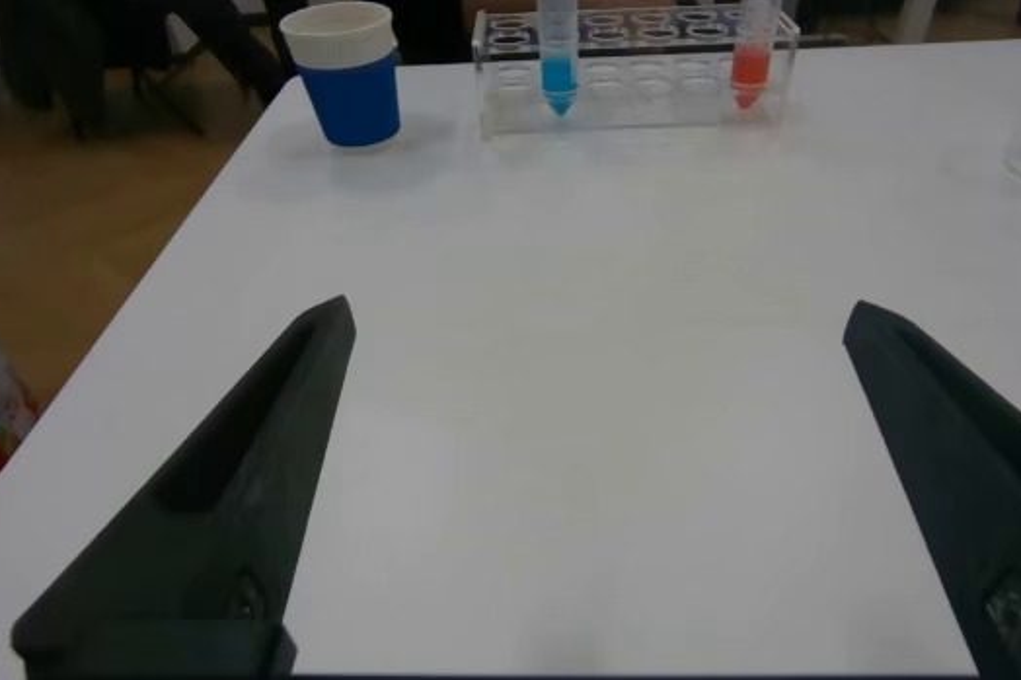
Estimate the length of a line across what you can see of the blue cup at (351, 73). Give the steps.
True size: about 6.5 cm
Endpoints: (302, 81), (395, 67)
Apparent size = sqrt((395 - 302)^2 + (81 - 67)^2) = 94 px
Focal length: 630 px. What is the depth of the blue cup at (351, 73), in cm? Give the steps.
Distance = focal length * true size / apparent size = 630 * 6.5 / 94 = 43.6 cm
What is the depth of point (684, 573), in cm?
22.9
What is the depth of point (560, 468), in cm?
26.4
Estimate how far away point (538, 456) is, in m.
0.27
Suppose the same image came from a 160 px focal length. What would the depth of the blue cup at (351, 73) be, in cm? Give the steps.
Distance = focal length * true size / apparent size = 160 * 6.5 / 94 = 11.1 cm
